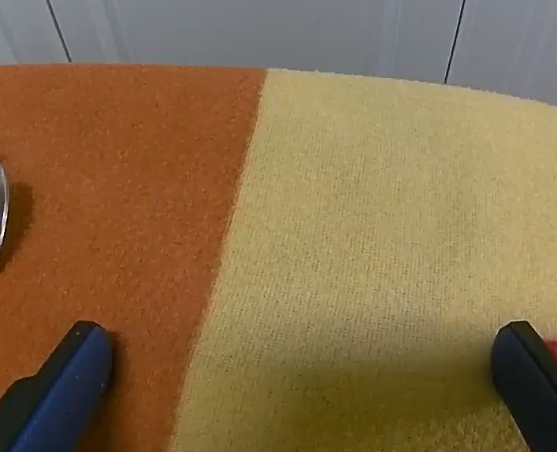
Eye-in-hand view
[request] For the log: distance between the point at <363, 419> and the point at <525, 64> (meters)?
[reply] They're about 0.458m apart.
[request] Which lies at a shorter distance from the camera: the point at <58, 14> or the point at <532, 192>?
[reply] The nearer one is the point at <532, 192>.
[request] Can you tell me whether the point at <134, 335> or the point at <348, 96> is closer to the camera?
[reply] That would be the point at <134, 335>.
[request] Does the point at <277, 364> appear closer to the camera than the point at <525, 64> in this picture? Write 1 for yes and 0 for no.
[reply] 1
